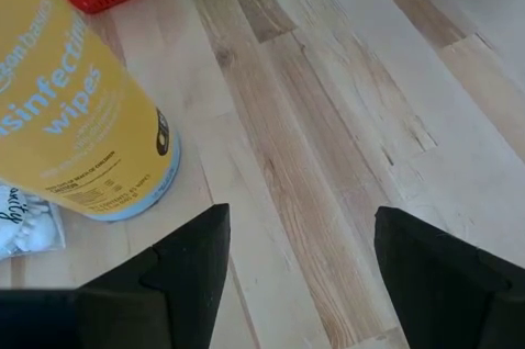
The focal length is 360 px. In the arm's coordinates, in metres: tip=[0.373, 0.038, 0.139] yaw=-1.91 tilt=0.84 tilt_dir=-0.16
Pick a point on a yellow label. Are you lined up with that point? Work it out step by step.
Yellow label: pixel (37, 114)
Spot straight below the gripper: (326, 281)
Gap right in the image: about -0.127 m
Gap up in the image: about 0.063 m
Image right, in the arm's axes = (cos(yaw), sin(yaw)) = (cos(-1.91), sin(-1.91)) = (-0.333, -0.943)
Image up, in the arm's axes = (-sin(yaw), cos(yaw)) = (0.943, -0.333)
Move = gap right * image right + gap up * image up = -0.127 * (-0.333, -0.943) + 0.063 * (0.943, -0.333) = (0.102, 0.099) m
New position = tip + move = (0.373, 0.038) + (0.102, 0.099) = (0.475, 0.137) m
Distance to move = sqrt(0.102^2 + 0.099^2) = 0.142 m
Lined up (within 0.02 m)? 0.142 >= 0.02, so no
